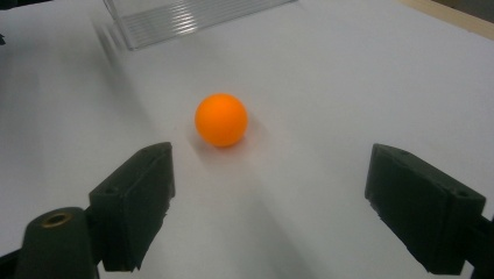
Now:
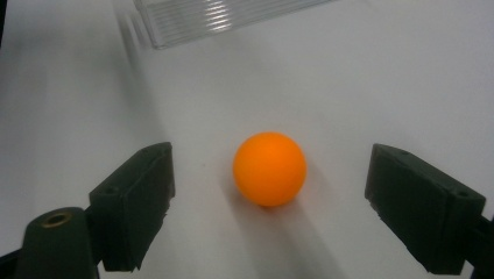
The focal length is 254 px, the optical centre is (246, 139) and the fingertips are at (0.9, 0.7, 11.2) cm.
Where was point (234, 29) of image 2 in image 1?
[196, 32]
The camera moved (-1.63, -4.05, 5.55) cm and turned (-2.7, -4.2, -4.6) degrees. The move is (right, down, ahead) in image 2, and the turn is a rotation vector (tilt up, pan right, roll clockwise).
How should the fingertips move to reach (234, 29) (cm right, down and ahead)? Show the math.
Match in image 1: (196, 32)
Lens distortion: small
With the camera's turn undone = (196, 32) rotated by (2.7, 4.2, 4.6) degrees = (223, 16)
Disparity in y = 16 - 29 = -13 px
Pixels from centre = 16 - 139 = -123 px
Depth = (focal length * move down - pixels from centre * move ahead) / disparity = (254 * (-4.05) - (-123) * 5.55) / (-13) = (-1028.7 - (-682.65)) / (-13) = -346.05 / (-13) = 26.6 cm
Right of the camera = (x - centre x) * depth / focal length = (234 - 246) * 26.6 / 254 = -1.3 cm
Down from the camera = (y - centre y) * depth / focal length = (29 - 139) * 26.6 / 254 = -11.5 cm
Offset = (right, down, depth) - fingertips = (-1.3, -11.5, 26.6) - (0.9, 0.7, 11.2) = (-2.2, -12.2, 15.4) cm
If I closed now, would that point be between the fingertips? no
